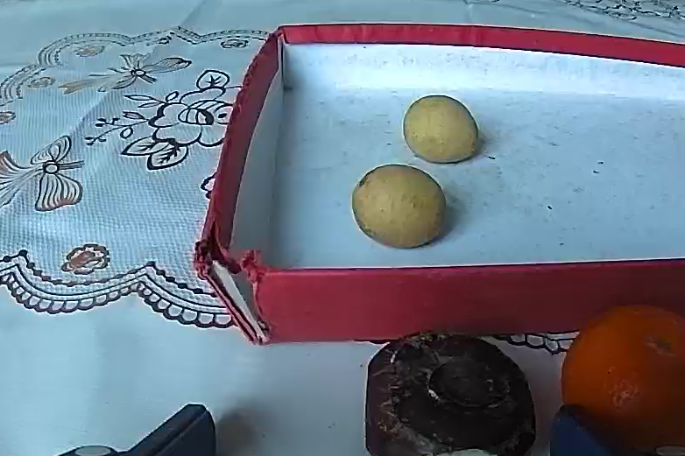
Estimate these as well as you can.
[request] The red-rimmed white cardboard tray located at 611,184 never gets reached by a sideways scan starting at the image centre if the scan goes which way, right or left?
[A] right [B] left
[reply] B
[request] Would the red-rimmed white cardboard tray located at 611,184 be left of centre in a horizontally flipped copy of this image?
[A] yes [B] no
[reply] A
